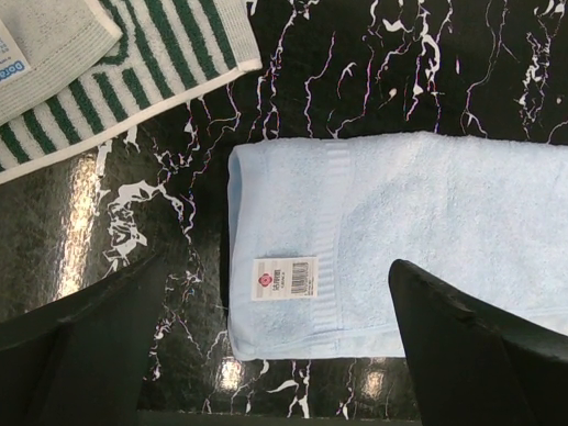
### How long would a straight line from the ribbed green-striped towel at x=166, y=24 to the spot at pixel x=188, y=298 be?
Around 180 mm.

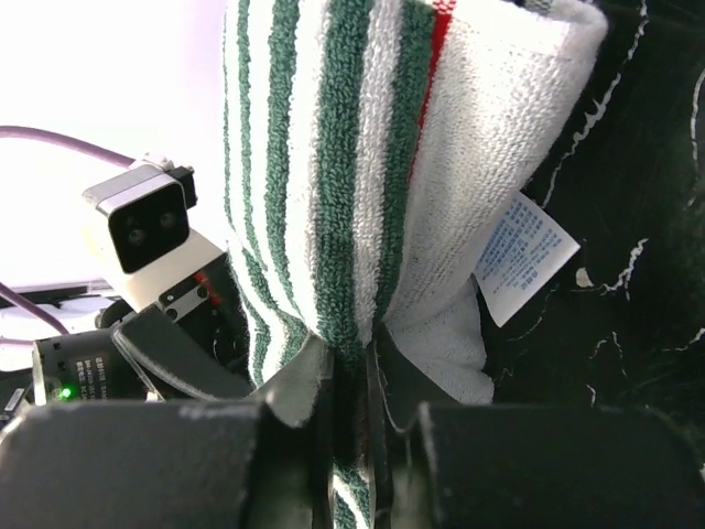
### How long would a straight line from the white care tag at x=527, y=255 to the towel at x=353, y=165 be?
Around 78 mm.

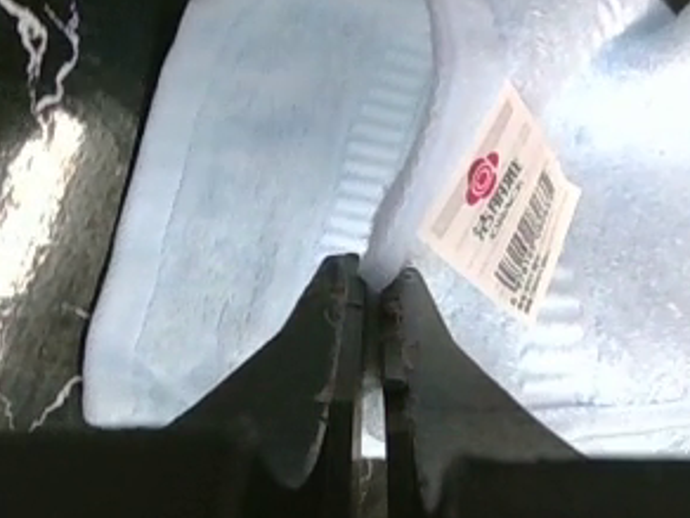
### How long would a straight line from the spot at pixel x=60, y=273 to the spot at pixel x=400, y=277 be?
Around 141 mm.

